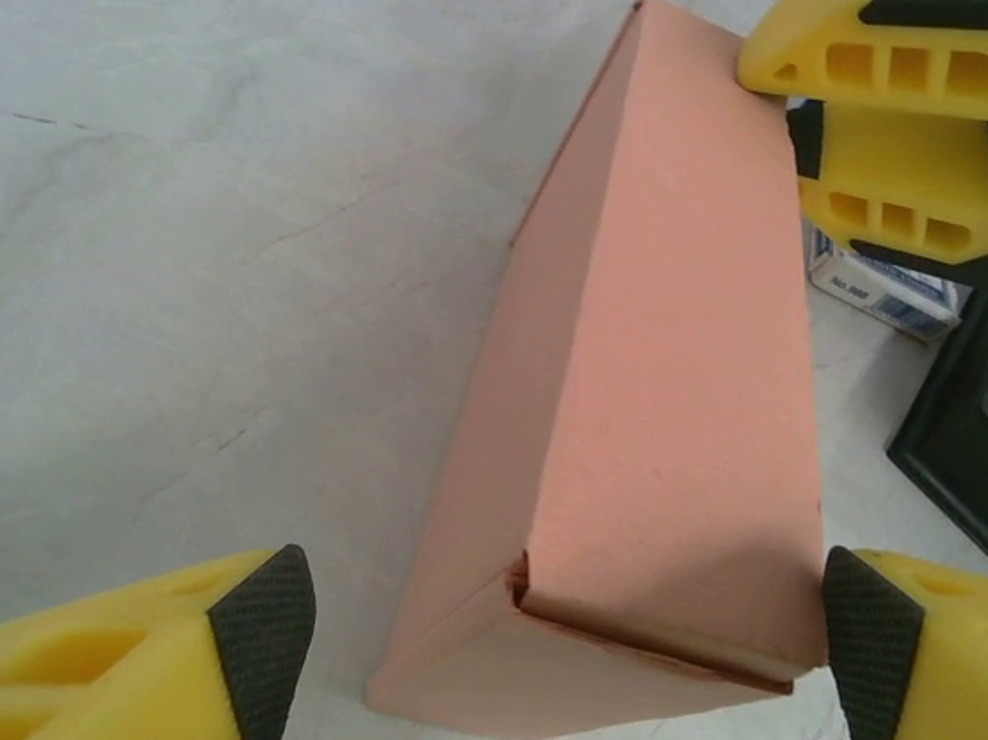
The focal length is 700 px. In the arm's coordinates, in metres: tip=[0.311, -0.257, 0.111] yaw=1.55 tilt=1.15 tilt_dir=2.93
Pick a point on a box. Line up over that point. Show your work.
Box: at (618, 570)
Where the gripper would land: (565, 588)
Gap right in the picture ≈ 0.003 m
Gap up in the picture ≈ -0.001 m
Picture right, in the arm's axes = (cos(yaw), sin(yaw)) = (cos(1.55), sin(1.55)) = (0.021, 1.000)
Picture up, in the arm's axes = (-sin(yaw), cos(yaw)) = (-1.000, 0.021)
Move = gap right × picture right + gap up × picture up = 0.003 × (0.021, 1.000) + (-0.001) × (-1.000, 0.021) = (0.001, 0.003) m
New position = tip + move = (0.311, -0.257) + (0.001, 0.003) = (0.312, -0.254) m
Distance to move = √(0.001² + 0.003²) = 0.003 m
Lined up before the move (within 0.02 m)? 0.003 < 0.02, so yes
